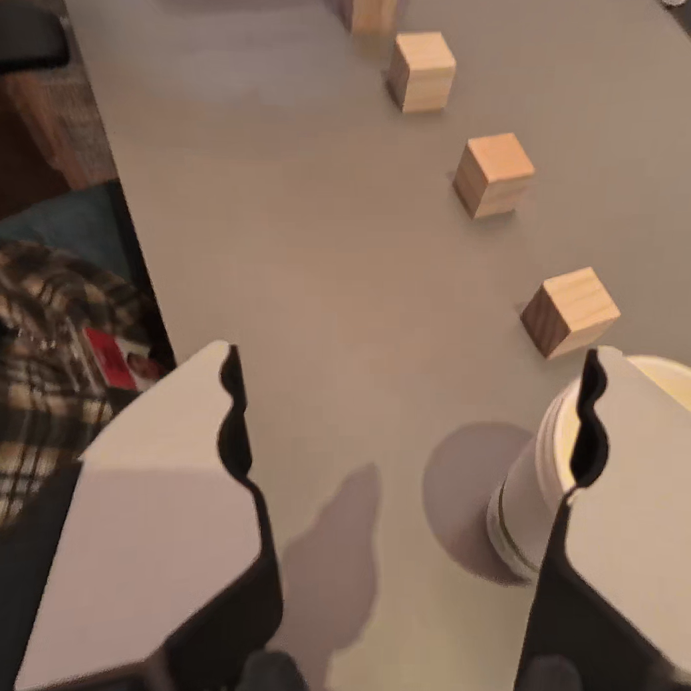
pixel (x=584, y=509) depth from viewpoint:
74mm
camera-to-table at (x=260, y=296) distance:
357mm
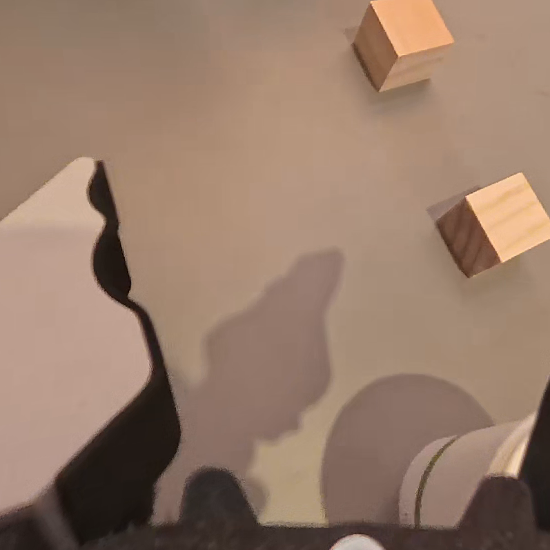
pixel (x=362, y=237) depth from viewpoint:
300mm
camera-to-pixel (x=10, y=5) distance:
308mm
